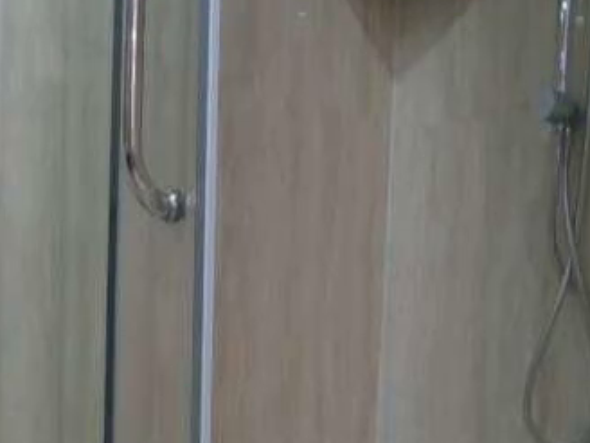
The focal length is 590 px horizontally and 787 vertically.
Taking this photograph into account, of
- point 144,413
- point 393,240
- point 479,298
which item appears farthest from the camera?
point 393,240

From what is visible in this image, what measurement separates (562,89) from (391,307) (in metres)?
0.470

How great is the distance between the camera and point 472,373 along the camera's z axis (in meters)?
1.121

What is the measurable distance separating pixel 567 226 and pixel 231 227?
56.4cm

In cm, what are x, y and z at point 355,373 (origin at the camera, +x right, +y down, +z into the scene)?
(12.8, 24.3, 123.7)

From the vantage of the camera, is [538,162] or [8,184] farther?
[538,162]

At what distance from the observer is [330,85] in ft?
3.847

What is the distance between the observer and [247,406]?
104.4cm

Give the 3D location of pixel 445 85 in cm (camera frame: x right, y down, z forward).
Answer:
(29.9, -20.2, 120.5)

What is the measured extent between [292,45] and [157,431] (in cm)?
57.5

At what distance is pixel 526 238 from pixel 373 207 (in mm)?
321

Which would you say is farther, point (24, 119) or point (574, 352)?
point (574, 352)

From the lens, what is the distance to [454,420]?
3.749ft

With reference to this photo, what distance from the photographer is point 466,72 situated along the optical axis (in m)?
1.172

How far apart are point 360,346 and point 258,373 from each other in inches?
11.03

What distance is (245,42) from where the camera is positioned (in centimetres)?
103.3

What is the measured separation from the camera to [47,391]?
2.521 feet

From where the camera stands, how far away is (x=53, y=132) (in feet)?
2.546

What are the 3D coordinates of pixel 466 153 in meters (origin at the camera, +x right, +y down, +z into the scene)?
(0.331, -0.096, 1.161)

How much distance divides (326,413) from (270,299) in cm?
24.0

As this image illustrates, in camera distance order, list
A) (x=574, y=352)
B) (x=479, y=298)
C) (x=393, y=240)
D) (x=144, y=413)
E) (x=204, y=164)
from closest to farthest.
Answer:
(x=204, y=164) < (x=144, y=413) < (x=574, y=352) < (x=479, y=298) < (x=393, y=240)

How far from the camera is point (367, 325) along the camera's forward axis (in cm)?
126.1

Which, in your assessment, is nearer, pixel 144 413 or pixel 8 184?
pixel 8 184
